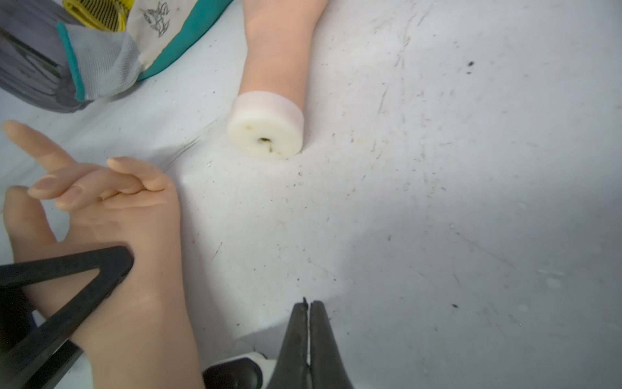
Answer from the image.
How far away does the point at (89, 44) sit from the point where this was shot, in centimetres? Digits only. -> 21
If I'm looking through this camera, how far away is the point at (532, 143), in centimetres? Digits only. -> 12
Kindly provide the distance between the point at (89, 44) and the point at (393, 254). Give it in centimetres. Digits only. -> 32
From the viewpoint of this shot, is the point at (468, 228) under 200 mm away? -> yes
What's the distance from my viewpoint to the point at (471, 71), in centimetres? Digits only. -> 14
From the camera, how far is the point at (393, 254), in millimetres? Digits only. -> 129
